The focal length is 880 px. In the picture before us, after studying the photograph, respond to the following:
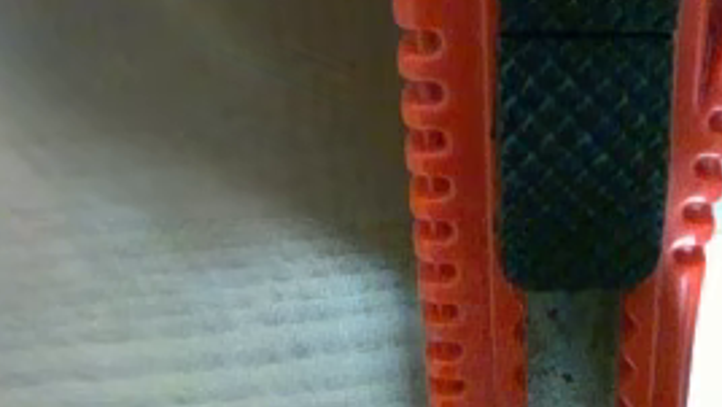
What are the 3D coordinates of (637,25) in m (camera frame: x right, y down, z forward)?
(0.020, -0.013, 0.062)

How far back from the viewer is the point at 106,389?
128 millimetres

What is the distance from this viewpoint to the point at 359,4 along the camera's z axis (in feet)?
0.34

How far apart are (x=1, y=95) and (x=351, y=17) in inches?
1.63

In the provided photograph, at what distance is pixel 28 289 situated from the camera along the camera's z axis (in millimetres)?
122

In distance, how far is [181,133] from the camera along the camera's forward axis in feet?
0.36

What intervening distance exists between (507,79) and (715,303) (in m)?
0.07

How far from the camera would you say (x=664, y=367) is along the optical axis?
0.08 meters

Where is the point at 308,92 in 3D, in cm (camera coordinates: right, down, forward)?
(-0.6, -1.3, 10.7)

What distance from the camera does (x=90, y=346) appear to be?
0.411ft

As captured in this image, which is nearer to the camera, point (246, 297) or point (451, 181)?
point (451, 181)

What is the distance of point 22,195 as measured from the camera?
0.380 feet

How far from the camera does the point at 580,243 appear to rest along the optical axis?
0.229 feet

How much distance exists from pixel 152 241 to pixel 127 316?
0.48 inches

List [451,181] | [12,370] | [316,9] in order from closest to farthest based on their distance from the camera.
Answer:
[451,181], [316,9], [12,370]

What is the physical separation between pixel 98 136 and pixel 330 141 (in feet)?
0.09

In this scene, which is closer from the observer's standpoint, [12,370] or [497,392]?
[497,392]

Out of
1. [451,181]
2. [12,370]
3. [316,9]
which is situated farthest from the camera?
[12,370]

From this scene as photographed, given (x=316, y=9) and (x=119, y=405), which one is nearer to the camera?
(x=316, y=9)

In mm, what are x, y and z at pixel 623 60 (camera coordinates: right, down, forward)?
(19, -11, 62)

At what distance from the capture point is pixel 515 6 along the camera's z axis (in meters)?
0.06
